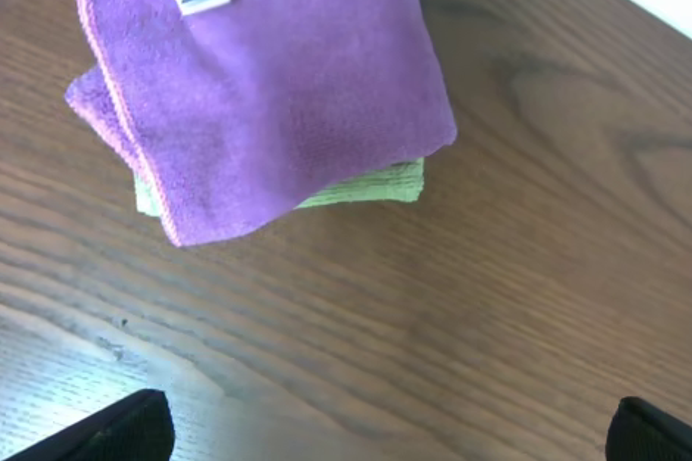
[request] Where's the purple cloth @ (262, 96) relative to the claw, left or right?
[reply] left
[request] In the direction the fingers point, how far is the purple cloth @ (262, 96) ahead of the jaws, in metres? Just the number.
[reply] 0.151
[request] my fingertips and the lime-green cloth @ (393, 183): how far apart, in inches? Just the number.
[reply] 7.6
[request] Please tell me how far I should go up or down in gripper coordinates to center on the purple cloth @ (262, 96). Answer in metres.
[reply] up by 0.039
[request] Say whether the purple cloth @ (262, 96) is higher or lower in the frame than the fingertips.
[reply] higher
